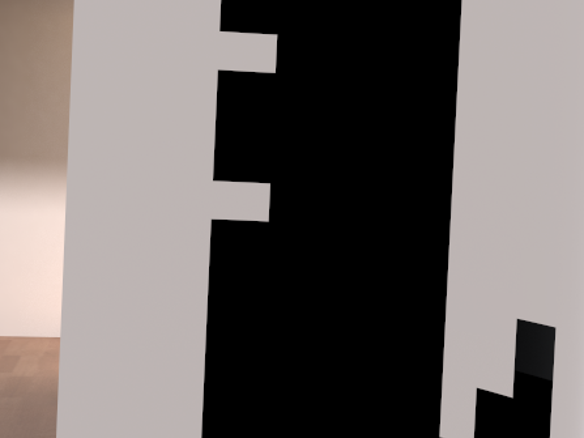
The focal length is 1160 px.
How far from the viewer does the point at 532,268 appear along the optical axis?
2912 mm

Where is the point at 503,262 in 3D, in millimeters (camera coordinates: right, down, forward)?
(533, 108, 2900)

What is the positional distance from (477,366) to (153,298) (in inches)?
32.5

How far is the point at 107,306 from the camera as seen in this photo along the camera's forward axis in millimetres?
2780

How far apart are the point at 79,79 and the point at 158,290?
535mm

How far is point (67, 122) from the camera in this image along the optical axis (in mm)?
9008

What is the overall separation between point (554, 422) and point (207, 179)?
1078mm

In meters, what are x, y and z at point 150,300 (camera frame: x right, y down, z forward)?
(-0.34, 0.19, 2.79)

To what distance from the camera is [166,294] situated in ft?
9.17

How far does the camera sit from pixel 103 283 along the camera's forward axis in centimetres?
278

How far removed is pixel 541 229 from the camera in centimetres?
291

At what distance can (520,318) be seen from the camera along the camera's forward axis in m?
2.91

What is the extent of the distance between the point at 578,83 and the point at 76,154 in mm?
1254

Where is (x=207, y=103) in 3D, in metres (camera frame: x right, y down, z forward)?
(-0.20, -0.28, 2.78)

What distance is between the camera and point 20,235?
902 centimetres

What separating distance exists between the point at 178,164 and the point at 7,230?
6515 millimetres

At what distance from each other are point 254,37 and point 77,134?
1.56ft

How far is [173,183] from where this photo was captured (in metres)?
2.78
